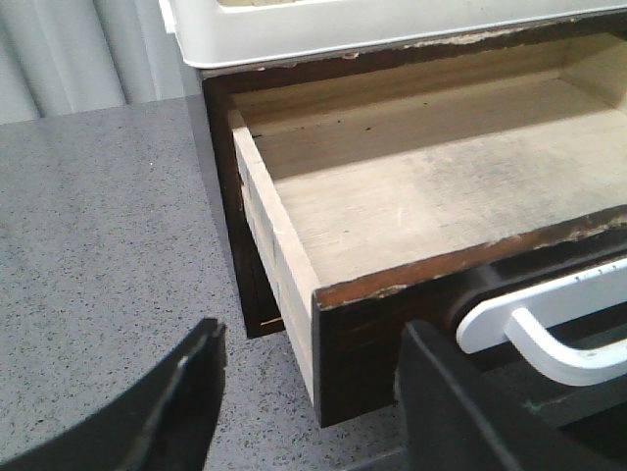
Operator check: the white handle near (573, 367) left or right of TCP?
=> Right
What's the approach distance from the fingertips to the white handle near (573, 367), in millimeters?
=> 39 mm
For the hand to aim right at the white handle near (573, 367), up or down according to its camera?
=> Down
